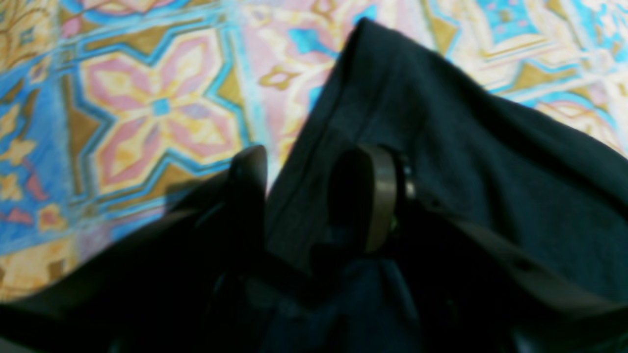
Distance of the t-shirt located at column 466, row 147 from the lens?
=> 0.124 metres
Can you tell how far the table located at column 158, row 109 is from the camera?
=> 0.123 metres
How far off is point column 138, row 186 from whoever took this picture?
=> 0.118 metres
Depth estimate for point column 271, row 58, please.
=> 0.129 metres
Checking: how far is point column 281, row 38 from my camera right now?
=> 0.131 metres
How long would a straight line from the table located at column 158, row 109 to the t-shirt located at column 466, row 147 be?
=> 0.144 metres
